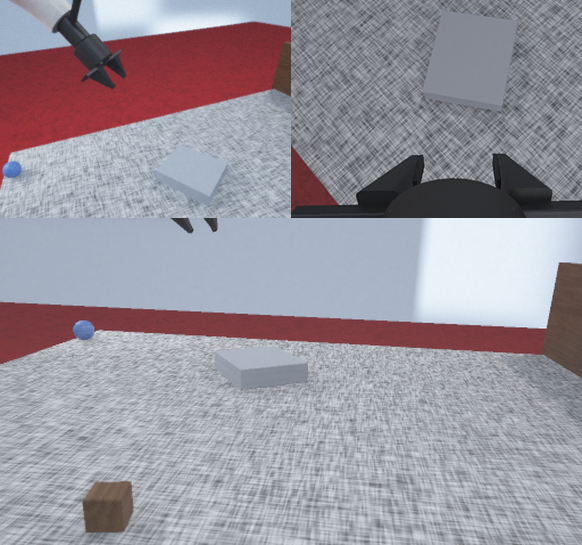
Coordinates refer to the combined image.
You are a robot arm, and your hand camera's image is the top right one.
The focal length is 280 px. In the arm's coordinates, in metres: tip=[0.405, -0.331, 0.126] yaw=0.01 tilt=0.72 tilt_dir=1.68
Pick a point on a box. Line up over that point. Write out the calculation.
Box: pixel (470, 60)
Spot straight below the gripper: (477, 176)
Error right in the picture ~ -0.005 m
Error up in the picture ~ 0.153 m
Picture right, in the arm's axes = (cos(yaw), sin(yaw)) = (cos(0.01), sin(0.01)) = (1.000, 0.010)
Picture up, in the arm's axes = (-sin(yaw), cos(yaw)) = (-0.010, 1.000)
Move = error right * picture right + error up * picture up = -0.005 * (1.000, 0.010) + 0.153 * (-0.010, 1.000) = (-0.007, 0.153) m
Target = tip + move = (0.405, -0.331) + (-0.007, 0.153) = (0.398, -0.178) m
Distance to move = sqrt((-0.007)**2 + 0.153**2) = 0.153 m
Already lined up (within 0.02 m)? 0.153 >= 0.02, so no
